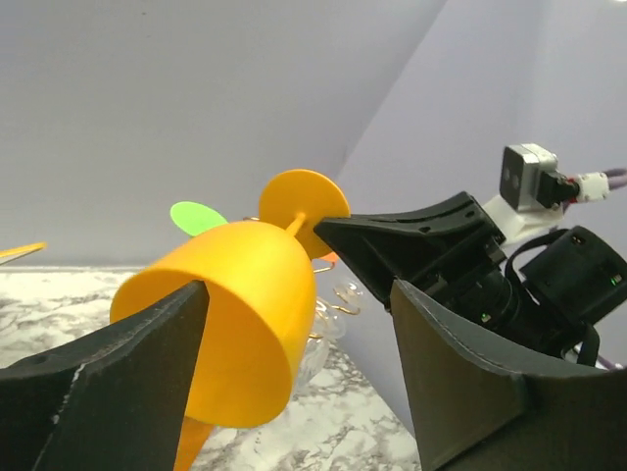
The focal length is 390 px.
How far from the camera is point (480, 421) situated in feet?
0.231

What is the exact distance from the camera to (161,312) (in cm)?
10.8

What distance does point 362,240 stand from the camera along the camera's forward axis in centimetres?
29.2

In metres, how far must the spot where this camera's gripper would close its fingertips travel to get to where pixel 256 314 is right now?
0.020

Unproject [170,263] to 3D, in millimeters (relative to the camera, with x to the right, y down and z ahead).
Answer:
(-61, 10, 159)

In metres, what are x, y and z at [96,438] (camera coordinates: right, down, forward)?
(-0.043, 0.038, 0.074)

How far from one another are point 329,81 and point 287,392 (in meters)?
0.808

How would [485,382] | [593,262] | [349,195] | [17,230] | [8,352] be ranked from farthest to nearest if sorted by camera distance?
[349,195] → [17,230] → [8,352] → [593,262] → [485,382]

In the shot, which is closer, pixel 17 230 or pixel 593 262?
pixel 593 262

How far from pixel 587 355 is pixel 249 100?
68.1 cm

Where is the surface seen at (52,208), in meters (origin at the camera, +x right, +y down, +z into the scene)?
(-0.462, -0.055, 0.664)

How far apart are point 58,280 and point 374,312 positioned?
712 millimetres

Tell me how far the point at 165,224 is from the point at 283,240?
70.9 cm

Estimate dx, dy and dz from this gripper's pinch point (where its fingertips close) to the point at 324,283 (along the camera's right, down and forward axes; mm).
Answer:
(30, 105, 968)

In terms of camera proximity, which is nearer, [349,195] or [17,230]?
[17,230]

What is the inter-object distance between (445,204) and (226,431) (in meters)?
0.553

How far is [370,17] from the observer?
80.0 centimetres

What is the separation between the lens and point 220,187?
0.870 metres

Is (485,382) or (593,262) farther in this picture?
(593,262)

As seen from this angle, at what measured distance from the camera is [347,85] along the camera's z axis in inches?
35.07

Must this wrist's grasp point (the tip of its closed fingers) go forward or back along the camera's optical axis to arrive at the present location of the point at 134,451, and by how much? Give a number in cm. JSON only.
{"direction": "back", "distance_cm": 6.0}

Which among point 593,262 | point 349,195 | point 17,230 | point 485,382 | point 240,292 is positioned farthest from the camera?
point 349,195

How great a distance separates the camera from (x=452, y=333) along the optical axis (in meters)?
0.092

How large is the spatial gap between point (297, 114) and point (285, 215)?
2.001ft

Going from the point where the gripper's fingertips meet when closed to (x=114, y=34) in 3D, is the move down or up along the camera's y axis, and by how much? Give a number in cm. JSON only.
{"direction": "up", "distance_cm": 31.4}

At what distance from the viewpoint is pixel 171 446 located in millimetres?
113

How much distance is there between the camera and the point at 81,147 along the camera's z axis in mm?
625
